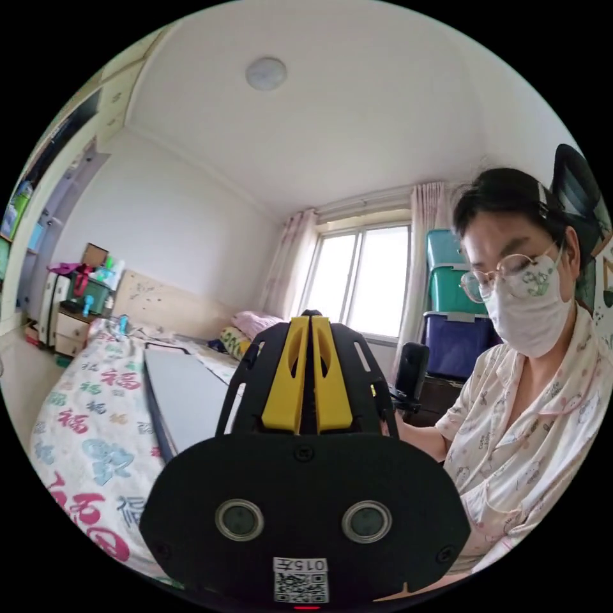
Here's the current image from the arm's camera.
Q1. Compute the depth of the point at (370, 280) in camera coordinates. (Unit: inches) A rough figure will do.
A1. 94 in

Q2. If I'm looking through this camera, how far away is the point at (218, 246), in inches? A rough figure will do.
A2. 105 in

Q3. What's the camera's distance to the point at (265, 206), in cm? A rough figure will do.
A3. 313 cm

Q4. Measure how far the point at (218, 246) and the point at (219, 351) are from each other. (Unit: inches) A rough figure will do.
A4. 67 in

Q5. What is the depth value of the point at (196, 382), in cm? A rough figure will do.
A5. 100 cm

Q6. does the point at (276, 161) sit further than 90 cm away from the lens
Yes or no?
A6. Yes

